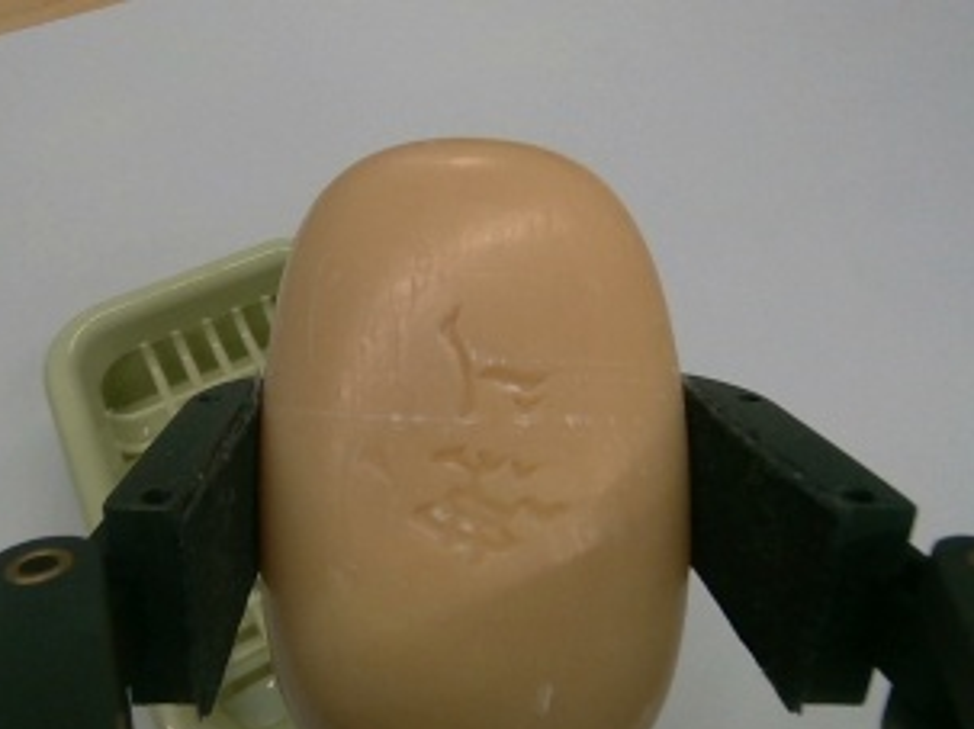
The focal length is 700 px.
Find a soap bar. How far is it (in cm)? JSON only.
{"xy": [474, 483], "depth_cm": 7.3}
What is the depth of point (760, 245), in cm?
23.9
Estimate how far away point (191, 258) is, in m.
0.229
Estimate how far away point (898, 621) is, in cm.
6.5
